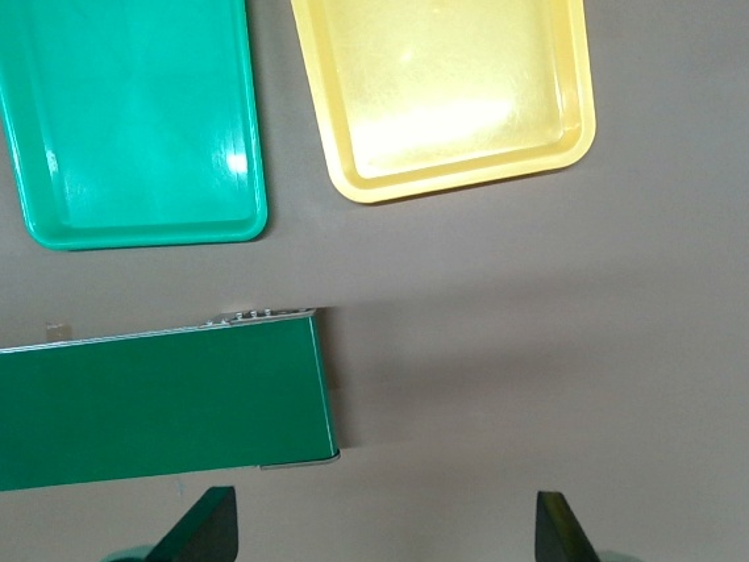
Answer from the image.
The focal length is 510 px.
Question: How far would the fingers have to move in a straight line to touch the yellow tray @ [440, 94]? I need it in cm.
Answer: 44.9cm

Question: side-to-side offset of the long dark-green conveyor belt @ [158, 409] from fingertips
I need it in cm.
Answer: 25.5cm to the left

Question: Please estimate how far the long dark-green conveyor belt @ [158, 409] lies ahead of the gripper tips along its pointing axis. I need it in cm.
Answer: 34.4cm

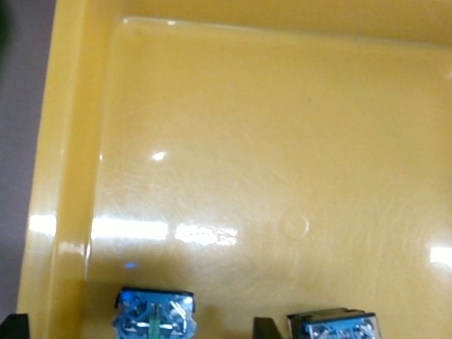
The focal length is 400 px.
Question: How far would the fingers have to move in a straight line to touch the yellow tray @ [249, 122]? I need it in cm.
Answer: 12.2cm

